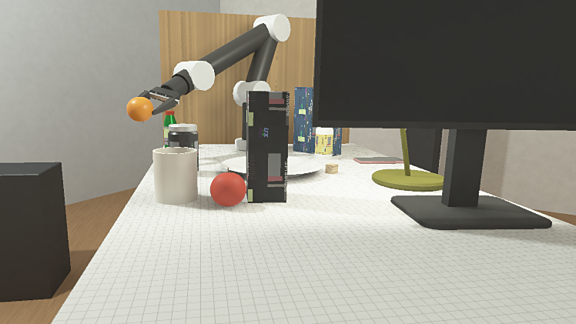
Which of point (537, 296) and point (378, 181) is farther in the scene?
point (378, 181)

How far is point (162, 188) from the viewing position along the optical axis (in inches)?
27.55

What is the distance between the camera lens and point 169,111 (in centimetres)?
130.9

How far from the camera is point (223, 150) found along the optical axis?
1.332 m

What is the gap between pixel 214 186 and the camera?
0.680 meters

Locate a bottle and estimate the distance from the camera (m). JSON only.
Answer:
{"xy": [323, 143], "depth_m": 1.201}

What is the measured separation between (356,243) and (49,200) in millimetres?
1707

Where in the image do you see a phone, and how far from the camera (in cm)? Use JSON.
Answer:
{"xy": [378, 160], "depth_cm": 117.0}

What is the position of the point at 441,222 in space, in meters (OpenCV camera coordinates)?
(0.239, 0.095, 0.619)

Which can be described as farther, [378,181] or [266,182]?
[378,181]

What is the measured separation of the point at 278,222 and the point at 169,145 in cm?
43.1

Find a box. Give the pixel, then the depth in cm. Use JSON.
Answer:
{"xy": [267, 146], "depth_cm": 71.2}

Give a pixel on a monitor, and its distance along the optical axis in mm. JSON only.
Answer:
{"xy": [467, 70], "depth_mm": 655}

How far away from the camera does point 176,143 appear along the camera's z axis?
0.920 meters

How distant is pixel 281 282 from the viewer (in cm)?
43.2

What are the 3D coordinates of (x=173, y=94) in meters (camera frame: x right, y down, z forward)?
(-0.322, -0.190, 1.095)

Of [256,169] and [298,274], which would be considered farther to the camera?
[256,169]

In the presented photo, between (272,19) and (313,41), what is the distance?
0.286 m

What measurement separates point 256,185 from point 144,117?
46.5 cm

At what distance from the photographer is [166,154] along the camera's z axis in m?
0.686

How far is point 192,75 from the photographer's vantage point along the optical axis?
3.810 ft
